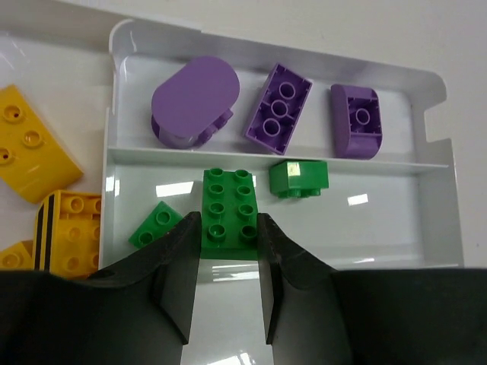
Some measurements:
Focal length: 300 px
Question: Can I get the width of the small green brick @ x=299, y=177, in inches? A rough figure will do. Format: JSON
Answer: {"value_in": 1}

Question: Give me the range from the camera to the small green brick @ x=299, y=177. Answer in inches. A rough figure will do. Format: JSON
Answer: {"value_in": 8}

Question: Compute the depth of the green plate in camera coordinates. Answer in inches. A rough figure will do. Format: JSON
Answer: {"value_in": 7}

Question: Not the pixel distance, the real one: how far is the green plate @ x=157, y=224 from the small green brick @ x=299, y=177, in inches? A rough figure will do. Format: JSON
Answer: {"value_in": 4}

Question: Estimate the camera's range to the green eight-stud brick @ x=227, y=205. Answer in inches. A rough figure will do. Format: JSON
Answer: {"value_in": 6}

